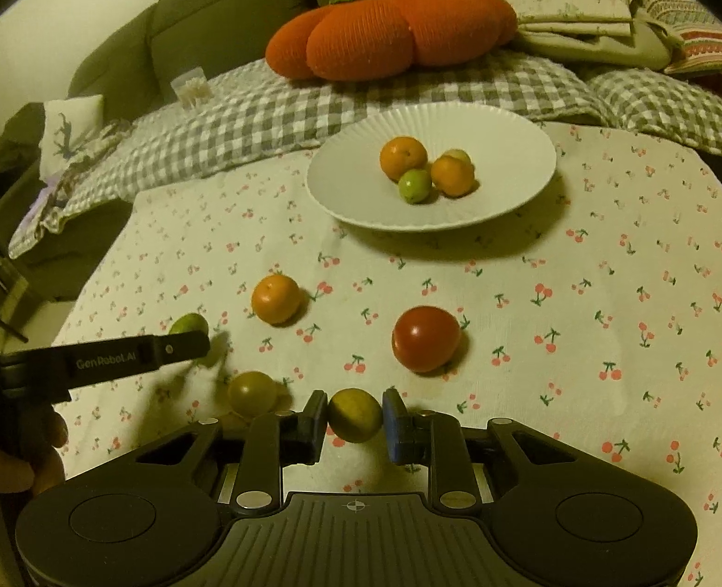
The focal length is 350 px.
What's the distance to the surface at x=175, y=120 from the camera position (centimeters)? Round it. 53 centimeters
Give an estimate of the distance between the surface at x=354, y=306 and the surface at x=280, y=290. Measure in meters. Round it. 0.05 meters
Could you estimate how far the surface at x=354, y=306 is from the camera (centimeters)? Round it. 24 centimeters
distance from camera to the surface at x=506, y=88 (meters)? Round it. 0.33 meters
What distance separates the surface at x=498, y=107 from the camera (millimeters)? 325 millimeters
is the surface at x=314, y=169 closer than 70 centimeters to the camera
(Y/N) Y
